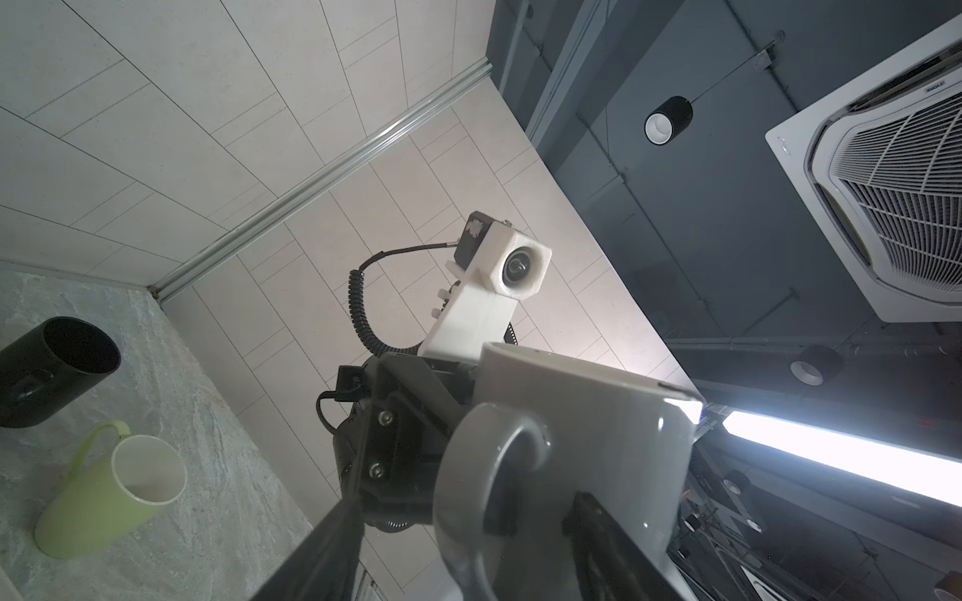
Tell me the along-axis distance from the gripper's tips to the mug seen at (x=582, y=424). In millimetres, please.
9 mm
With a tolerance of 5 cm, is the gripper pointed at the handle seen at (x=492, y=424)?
yes
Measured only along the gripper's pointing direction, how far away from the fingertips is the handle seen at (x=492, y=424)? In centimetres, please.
0.6 cm
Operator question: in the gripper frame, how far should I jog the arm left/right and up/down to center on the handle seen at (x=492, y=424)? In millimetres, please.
right by 8 mm, then up by 25 mm
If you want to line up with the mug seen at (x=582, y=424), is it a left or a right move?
right
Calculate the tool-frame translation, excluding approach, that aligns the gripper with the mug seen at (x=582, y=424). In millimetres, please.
right by 34 mm, then up by 22 mm
